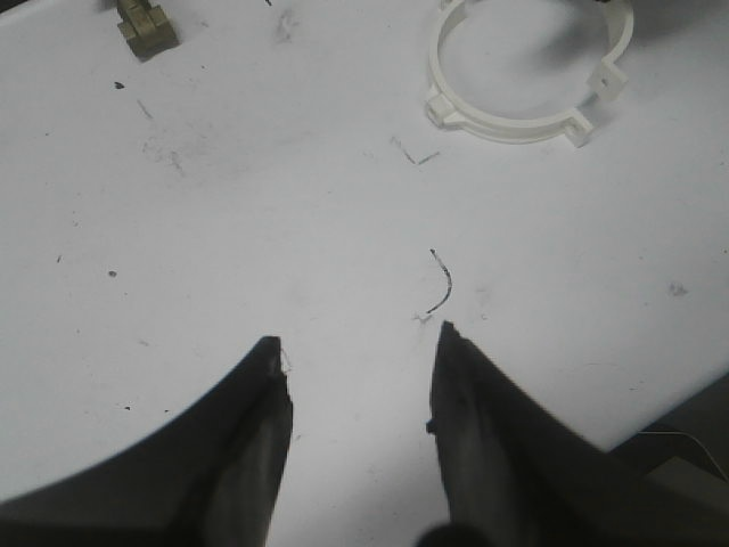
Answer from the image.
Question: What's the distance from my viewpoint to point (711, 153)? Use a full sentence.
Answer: The depth of point (711, 153) is 37.2 centimeters.

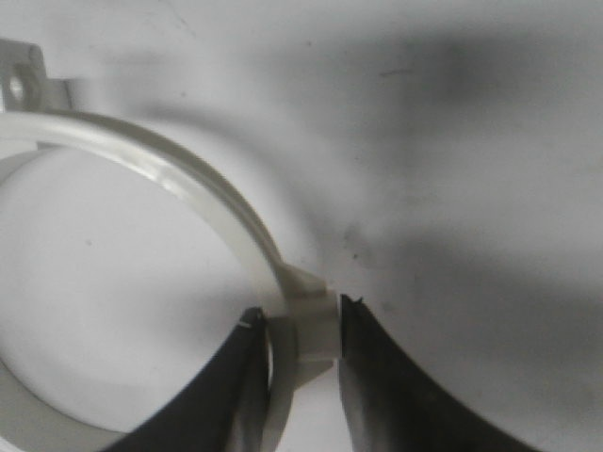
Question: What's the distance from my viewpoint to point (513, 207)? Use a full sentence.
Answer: The depth of point (513, 207) is 14.3 centimeters.

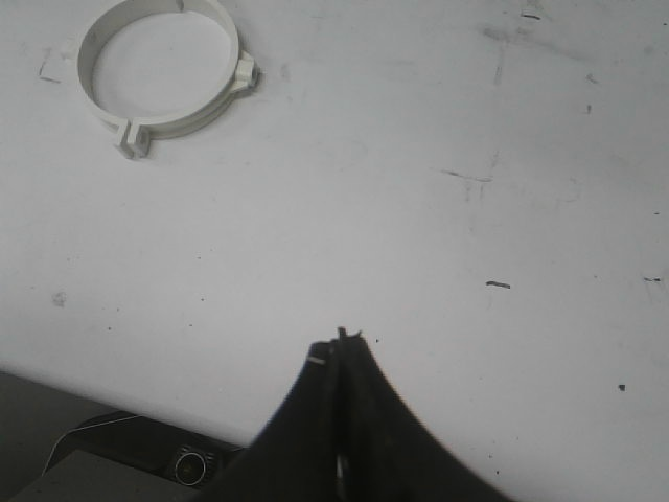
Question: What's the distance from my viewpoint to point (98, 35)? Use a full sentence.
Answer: The depth of point (98, 35) is 39.7 centimeters.

